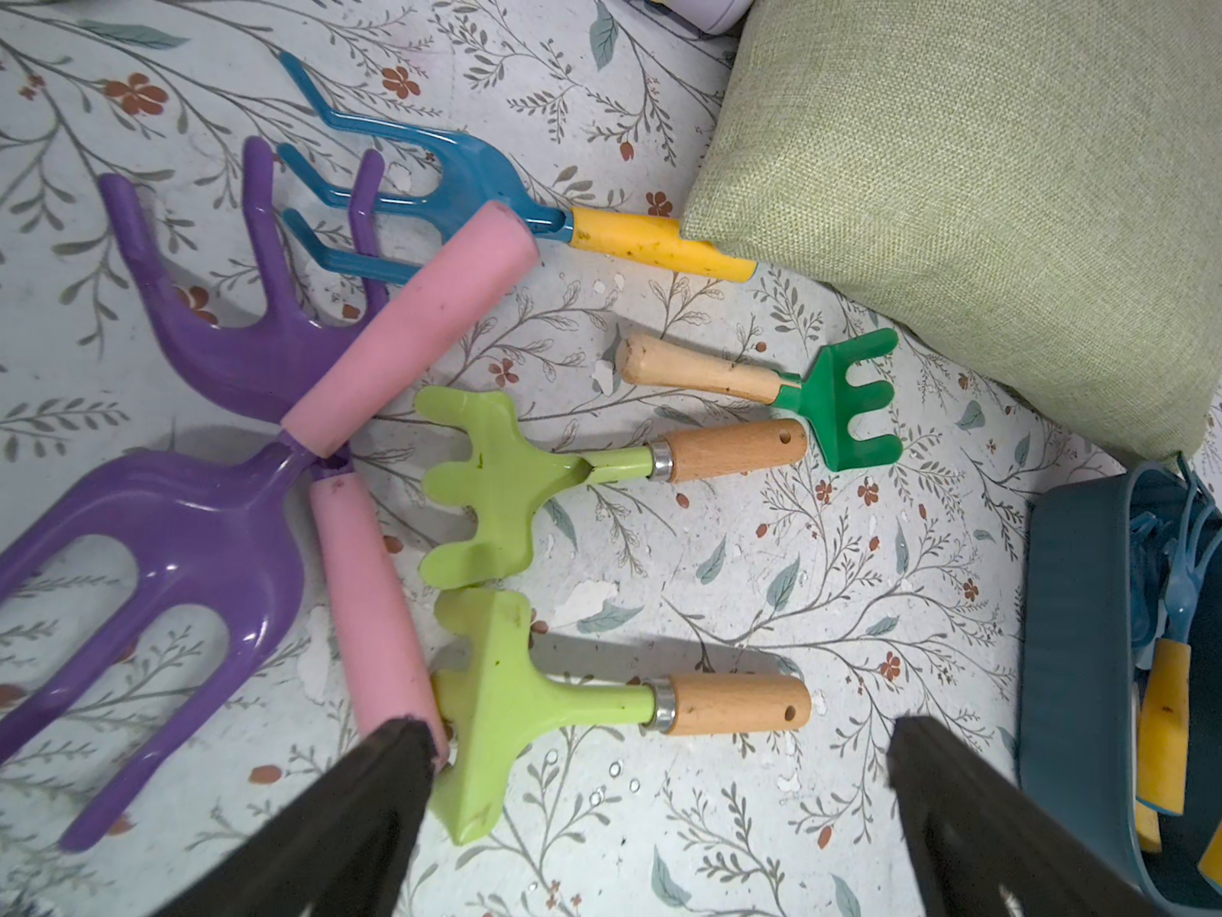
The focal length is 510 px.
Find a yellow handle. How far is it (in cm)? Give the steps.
Location: (645, 240)
Opposite edges: (574, 222), (755, 263)
Size in the image = √((755 - 574)² + (263 - 222)²) = 186 px
True size ≈ 9.2 cm
Depth = focal length × true size / size in the image = 510 × 9.2 / 186 = 25.2 cm
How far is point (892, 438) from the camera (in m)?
0.270
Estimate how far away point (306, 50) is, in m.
0.210
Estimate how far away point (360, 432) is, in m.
0.198
